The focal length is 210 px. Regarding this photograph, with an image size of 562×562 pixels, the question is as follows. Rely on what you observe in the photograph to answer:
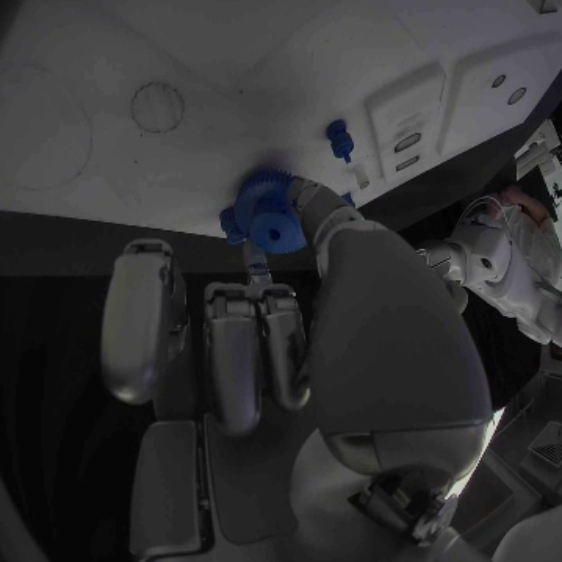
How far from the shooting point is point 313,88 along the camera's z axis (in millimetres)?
86

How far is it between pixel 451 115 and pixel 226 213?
7.61 inches

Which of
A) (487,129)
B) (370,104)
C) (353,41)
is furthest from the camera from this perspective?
(487,129)

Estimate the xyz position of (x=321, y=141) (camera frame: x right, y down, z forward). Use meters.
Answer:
(0.026, -0.074, 0.126)

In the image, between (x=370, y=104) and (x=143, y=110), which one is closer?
(x=143, y=110)

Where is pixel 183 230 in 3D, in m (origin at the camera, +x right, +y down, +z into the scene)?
(-0.084, -0.033, 0.172)

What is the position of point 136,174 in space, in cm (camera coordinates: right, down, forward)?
(-8.0, -4.4, 9.7)

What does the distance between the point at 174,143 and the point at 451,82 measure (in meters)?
0.167

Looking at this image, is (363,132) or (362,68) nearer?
(362,68)

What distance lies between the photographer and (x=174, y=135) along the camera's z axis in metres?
0.086

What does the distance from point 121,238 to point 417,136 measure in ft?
0.795

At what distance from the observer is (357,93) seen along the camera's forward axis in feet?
0.304

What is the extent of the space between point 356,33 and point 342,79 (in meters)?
0.023

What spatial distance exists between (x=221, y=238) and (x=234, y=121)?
0.426 ft

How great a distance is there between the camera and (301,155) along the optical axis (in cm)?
13.5

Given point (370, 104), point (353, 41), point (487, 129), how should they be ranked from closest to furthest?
point (353, 41) → point (370, 104) → point (487, 129)

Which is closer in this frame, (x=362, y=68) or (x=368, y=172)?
(x=362, y=68)

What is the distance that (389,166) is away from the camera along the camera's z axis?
0.164 meters

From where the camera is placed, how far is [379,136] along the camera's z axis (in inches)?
4.78

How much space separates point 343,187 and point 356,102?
100 millimetres

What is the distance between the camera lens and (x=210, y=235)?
0.198 meters

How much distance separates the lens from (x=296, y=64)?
0.072 metres

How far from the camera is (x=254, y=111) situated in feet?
0.299
